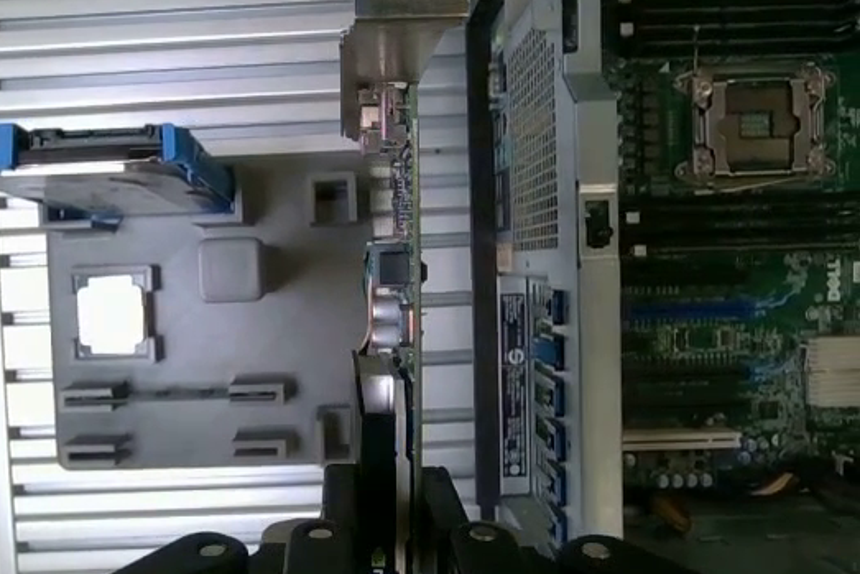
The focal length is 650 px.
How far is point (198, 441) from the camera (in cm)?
43.4
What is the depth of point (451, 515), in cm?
13.6
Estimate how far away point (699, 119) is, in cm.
40.2
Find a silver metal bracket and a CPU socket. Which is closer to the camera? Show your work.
Silver metal bracket: pixel (403, 15), depth ≈ 14.0 cm
CPU socket: pixel (755, 115), depth ≈ 40.2 cm
Compare the depths: 14.0 < 40.2
Closer to the camera: silver metal bracket
